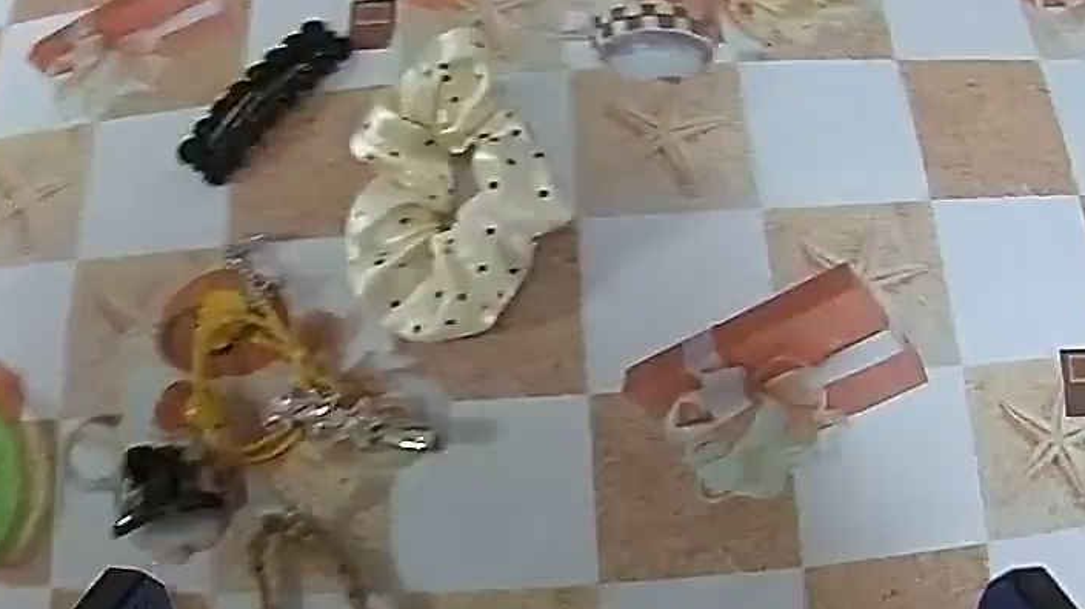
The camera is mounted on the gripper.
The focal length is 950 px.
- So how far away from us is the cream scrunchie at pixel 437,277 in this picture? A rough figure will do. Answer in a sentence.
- From the lens, the cream scrunchie at pixel 437,277 is about 321 mm away.
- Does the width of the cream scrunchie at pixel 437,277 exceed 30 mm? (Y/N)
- Y.
